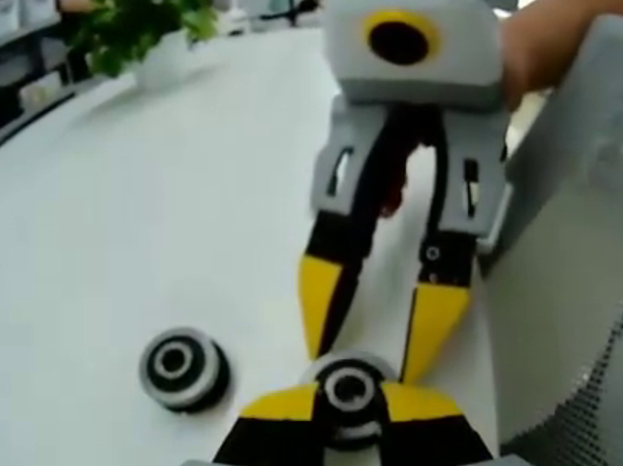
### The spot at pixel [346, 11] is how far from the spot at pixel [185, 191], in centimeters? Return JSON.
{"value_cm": 23.2}

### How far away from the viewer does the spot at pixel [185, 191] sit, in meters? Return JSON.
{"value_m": 0.287}

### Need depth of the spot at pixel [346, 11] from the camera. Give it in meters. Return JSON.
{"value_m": 0.098}

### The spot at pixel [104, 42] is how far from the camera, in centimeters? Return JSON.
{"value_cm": 53.0}

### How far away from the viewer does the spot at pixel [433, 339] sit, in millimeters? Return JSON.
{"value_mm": 121}

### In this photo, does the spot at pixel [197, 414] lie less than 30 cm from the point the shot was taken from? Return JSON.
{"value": true}

